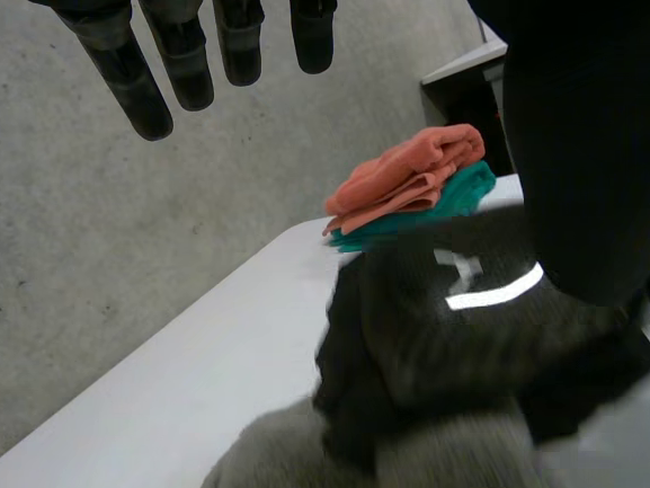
Input: How much extra distance from the camera does the point at [400, 67] have compared with the point at [223, 268]? No need to be exact.
Output: around 72 cm
Input: What's the depth to the point at [150, 201]? No need to be exact.
Output: around 73 cm
Input: Find the depth of the point at [381, 56]. No need to be exact.
Output: around 145 cm
Input: Let me know whether the point at [42, 88] is farther from the camera than 34 cm.
Output: yep
